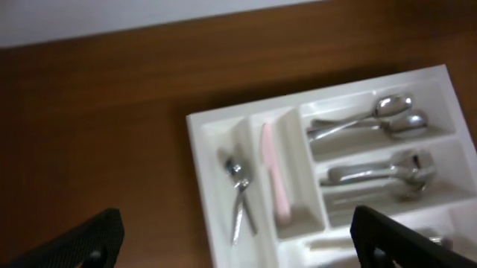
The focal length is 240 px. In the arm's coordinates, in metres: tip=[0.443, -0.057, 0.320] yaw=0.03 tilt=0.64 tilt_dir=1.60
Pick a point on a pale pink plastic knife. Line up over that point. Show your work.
Pale pink plastic knife: pixel (280, 199)
Spot straight below the gripper: (238, 189)
Error right in the image ≈ 0.073 m
Error up in the image ≈ -0.016 m
Image right, in the arm's axes = (cos(yaw), sin(yaw)) = (cos(0.03), sin(0.03)) = (1.000, 0.030)
Image up, in the arm's axes = (-sin(yaw), cos(yaw)) = (-0.030, 1.000)
Move = error right × image right + error up × image up = 0.073 × (1.000, 0.030) + (-0.016) × (-0.030, 1.000) = (0.073, -0.014) m
New position = tip + move = (0.443, -0.057) + (0.073, -0.014) = (0.516, -0.071) m
Length of the move = √(0.073² + (-0.014)²) = 0.074 m
Lined up already (within 0.02 m)? 0.074 ≥ 0.02, so no
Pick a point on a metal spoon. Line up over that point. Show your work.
Metal spoon: pixel (393, 104)
Spot straight below the gripper: (238, 189)
Error right in the image ≈ 0.273 m
Error up in the image ≈ 0.149 m
Image right, in the arm's axes = (cos(yaw), sin(yaw)) = (cos(0.03), sin(0.03)) = (1.000, 0.030)
Image up, in the arm's axes = (-sin(yaw), cos(yaw)) = (-0.030, 1.000)
Move = error right × image right + error up × image up = 0.273 × (1.000, 0.030) + 0.149 × (-0.030, 1.000) = (0.269, 0.157) m
New position = tip + move = (0.443, -0.057) + (0.269, 0.157) = (0.712, 0.100) m
Length of the move = √(0.269² + 0.157²) = 0.311 m
Lined up already (within 0.02 m)? 0.311 ≥ 0.02, so no
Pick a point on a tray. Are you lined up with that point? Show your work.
Tray: pixel (226, 127)
Spot straight below the gripper: (238, 189)
Error right in the image ≈ -0.022 m
Error up in the image ≈ 0.106 m
Image right, in the arm's axes = (cos(yaw), sin(yaw)) = (cos(0.03), sin(0.03)) = (1.000, 0.030)
Image up, in the arm's axes = (-sin(yaw), cos(yaw)) = (-0.030, 1.000)
Move = error right × image right + error up × image up = -0.022 × (1.000, 0.030) + 0.106 × (-0.030, 1.000) = (-0.025, 0.105) m
New position = tip + move = (0.443, -0.057) + (-0.025, 0.105) = (0.418, 0.048) m
Length of the move = √((-0.025)² + 0.105²) = 0.108 m
Lined up (within 0.02 m)? 0.108 ≥ 0.02, so no
